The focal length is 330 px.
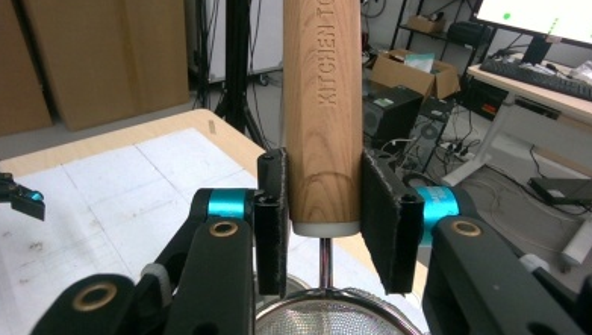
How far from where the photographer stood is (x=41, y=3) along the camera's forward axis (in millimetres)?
1402

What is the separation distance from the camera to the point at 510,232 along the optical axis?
5.081 ft

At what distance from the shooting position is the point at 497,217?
1.62 metres

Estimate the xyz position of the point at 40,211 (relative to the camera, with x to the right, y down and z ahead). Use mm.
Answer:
(-299, 51, 375)

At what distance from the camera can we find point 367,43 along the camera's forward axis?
10.961 ft

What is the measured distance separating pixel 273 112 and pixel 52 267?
1.88 meters

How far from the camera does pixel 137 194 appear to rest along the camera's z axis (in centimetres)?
54.0

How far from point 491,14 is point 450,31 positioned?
1365 millimetres

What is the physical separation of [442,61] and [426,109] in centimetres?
144.0

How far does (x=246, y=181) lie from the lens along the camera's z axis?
1.978 ft

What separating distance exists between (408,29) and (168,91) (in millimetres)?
2118

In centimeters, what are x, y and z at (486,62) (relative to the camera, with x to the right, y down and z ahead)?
(82.0, -45.0, 142.0)

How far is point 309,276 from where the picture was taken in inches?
17.78

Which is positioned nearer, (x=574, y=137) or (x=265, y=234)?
(x=265, y=234)

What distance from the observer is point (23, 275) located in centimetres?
40.2

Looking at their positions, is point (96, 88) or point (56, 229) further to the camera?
point (96, 88)

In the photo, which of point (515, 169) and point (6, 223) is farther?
point (515, 169)
